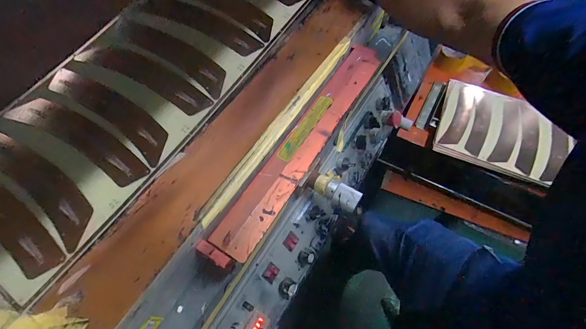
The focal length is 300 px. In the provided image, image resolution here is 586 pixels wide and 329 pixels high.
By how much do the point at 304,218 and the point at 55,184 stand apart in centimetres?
35.0

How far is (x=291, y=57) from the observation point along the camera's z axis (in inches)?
18.58

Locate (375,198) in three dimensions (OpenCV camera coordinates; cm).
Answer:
(28.8, 12.0, 105.1)

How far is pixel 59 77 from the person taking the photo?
1.445 feet

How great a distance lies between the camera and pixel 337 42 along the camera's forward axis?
0.499 meters

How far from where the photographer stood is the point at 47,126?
400 mm

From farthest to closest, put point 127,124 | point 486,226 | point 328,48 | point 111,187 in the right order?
point 486,226
point 328,48
point 127,124
point 111,187

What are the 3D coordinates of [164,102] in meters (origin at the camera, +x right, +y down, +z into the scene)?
(-0.178, -0.086, 0.415)

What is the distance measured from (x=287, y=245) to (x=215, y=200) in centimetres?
19.9

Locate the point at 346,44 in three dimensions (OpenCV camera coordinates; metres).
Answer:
(0.086, -0.193, 0.481)

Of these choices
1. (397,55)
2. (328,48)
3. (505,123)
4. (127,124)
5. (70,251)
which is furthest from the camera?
(505,123)

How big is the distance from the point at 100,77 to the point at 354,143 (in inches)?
17.58

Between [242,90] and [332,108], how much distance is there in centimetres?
13.2

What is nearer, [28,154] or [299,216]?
[28,154]

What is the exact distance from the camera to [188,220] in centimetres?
34.1

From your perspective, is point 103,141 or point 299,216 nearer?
point 103,141

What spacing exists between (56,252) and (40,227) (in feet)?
0.133

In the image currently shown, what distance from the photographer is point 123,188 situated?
1.174 ft

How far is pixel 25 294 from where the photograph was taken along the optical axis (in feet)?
0.988

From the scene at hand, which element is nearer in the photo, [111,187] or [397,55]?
[111,187]

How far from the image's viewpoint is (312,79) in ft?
1.447

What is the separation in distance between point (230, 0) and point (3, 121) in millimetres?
368

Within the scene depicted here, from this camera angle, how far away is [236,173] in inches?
14.52
